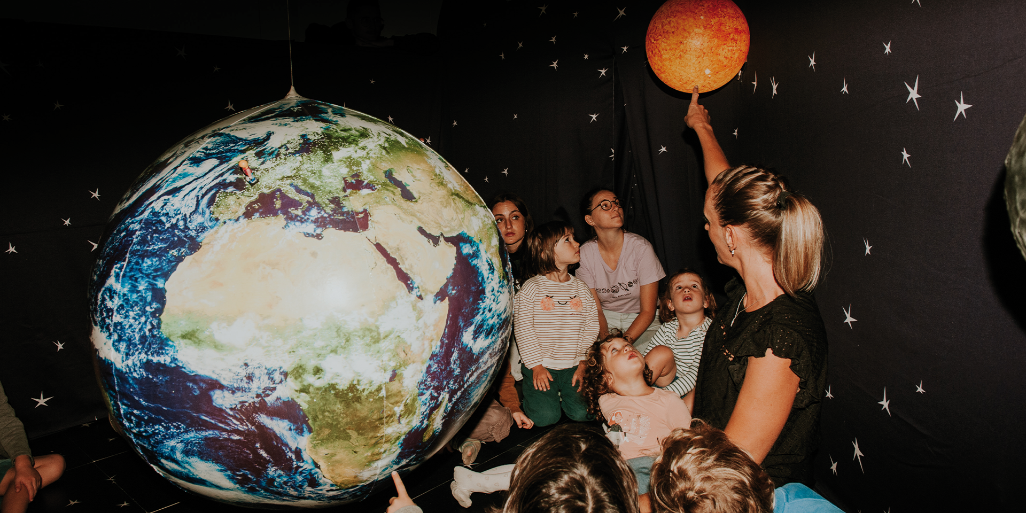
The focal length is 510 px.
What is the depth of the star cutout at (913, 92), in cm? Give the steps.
Edge pixels: (917, 75), (919, 111)
True size ~ 12.3 cm
Size in pixels = sqrt((919 - 917)**2 + (111 - 75)**2) = 36 px
Distance = focal length * true size / size in pixels = 510 * 12.3 / 36 = 174.2 cm
